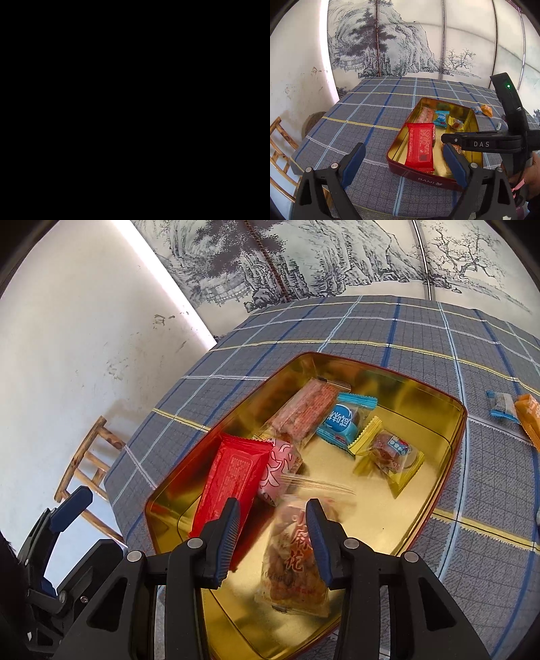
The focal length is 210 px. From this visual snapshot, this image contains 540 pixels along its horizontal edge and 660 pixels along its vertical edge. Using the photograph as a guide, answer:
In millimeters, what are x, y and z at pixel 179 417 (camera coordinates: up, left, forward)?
(56, 162, 344)

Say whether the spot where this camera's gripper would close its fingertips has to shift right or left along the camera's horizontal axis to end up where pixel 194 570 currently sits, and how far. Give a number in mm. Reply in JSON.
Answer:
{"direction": "left", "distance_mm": 29}

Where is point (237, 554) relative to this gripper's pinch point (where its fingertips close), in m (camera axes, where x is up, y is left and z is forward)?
(-0.053, 0.030, 0.034)

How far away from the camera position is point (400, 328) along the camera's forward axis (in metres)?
0.26

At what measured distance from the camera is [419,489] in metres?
0.13

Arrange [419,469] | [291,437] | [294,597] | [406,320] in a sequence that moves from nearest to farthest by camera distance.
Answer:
[294,597] < [419,469] < [291,437] < [406,320]

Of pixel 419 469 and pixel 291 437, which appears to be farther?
pixel 291 437

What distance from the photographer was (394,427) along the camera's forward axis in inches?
6.64

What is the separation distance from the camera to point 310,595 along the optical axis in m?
0.10

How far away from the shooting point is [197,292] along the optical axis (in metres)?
0.71

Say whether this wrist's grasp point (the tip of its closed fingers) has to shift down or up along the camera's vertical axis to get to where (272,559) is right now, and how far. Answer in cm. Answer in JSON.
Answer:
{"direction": "down", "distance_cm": 3.7}

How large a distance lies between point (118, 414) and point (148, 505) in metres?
0.87

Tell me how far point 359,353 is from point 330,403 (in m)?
0.13

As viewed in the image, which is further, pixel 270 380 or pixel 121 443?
pixel 121 443

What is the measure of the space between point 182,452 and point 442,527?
1.012ft

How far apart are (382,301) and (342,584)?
539mm

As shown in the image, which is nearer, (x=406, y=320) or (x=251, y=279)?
(x=406, y=320)

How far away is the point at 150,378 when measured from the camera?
85.2cm

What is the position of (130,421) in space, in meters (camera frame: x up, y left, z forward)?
(0.133, 0.672, 0.832)

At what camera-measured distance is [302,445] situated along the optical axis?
0.19 metres

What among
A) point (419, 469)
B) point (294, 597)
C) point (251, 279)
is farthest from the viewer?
point (251, 279)

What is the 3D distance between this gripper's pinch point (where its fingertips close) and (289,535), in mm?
23

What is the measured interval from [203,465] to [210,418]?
0.12 m

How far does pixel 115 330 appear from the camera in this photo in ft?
2.06

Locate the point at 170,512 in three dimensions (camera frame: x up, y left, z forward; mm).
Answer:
(-65, 104, 192)

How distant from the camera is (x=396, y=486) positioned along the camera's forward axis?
0.13 m

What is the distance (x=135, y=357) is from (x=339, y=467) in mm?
1011
